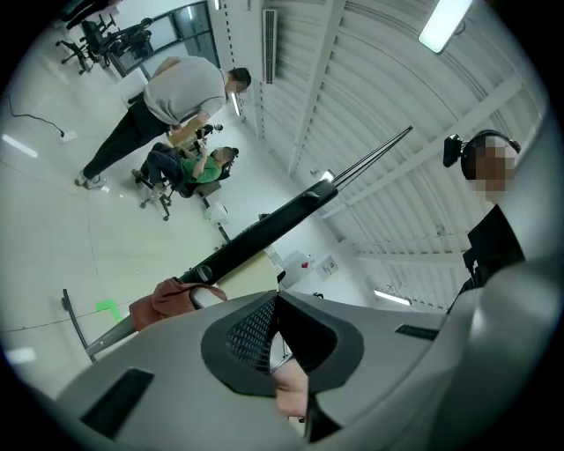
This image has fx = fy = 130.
point (370, 277) depth estimate	3.6 m
point (370, 277) ↔ point (325, 173) distance	3.6 m
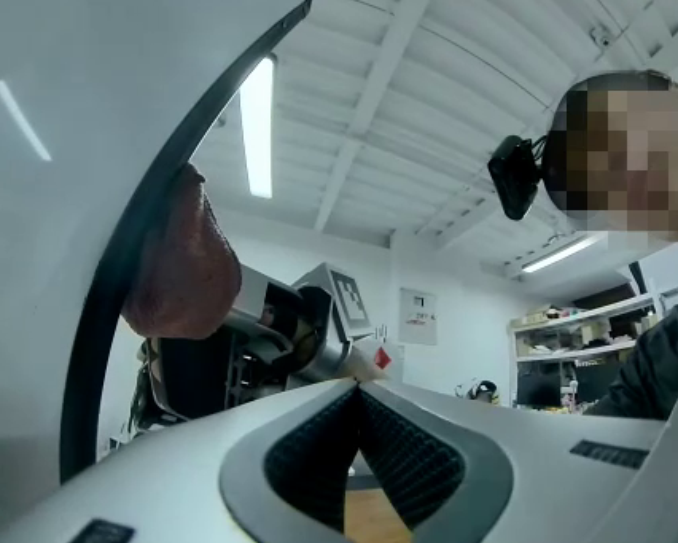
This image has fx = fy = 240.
point (513, 54) depth estimate	0.8 m
point (357, 230) ↔ point (280, 182) distance	1.1 m
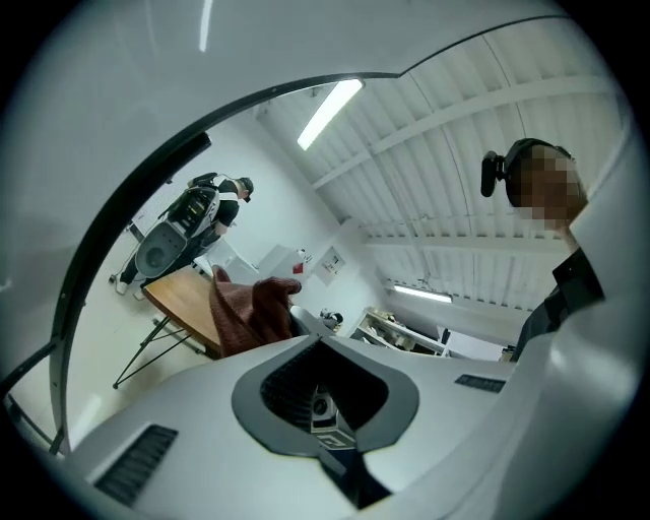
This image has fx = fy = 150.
point (336, 121) depth estimate	1.5 m
point (220, 302) ↔ point (336, 121) distance	2.2 m
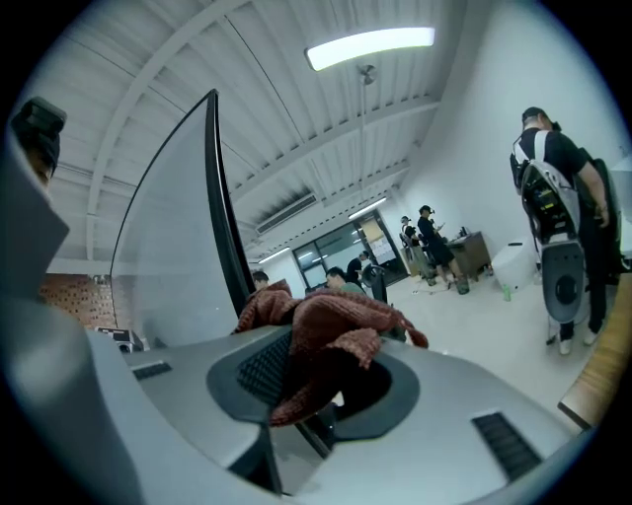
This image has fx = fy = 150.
point (319, 125) depth estimate	1.5 m
point (310, 201) ↔ point (443, 199) distance	2.7 m
